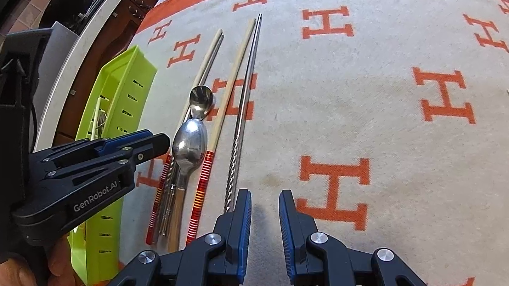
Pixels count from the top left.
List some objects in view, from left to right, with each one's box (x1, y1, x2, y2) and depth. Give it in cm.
green plastic basket: [69, 46, 157, 286], 20.8 cm
metal spoon: [96, 110, 107, 138], 23.8 cm
wooden chopstick: [145, 29, 223, 245], 17.5 cm
wooden chopstick: [152, 31, 224, 244], 17.6 cm
metal spoon: [168, 119, 207, 252], 17.7 cm
metal spoon: [189, 85, 214, 120], 19.0 cm

